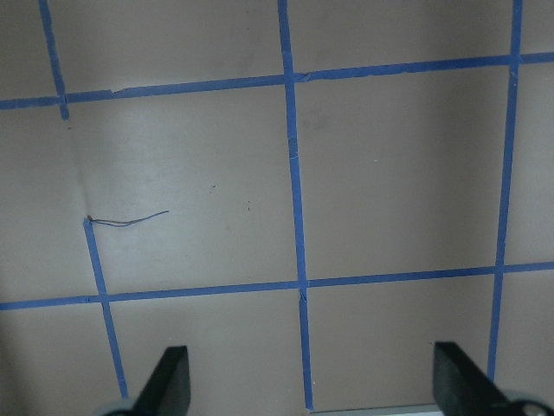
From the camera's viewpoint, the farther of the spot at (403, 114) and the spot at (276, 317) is the spot at (276, 317).
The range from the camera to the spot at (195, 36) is 0.416 m.
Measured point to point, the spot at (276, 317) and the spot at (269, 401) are 0.129 m apart.
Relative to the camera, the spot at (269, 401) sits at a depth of 0.540 m.
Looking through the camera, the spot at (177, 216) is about 0.468 m away.
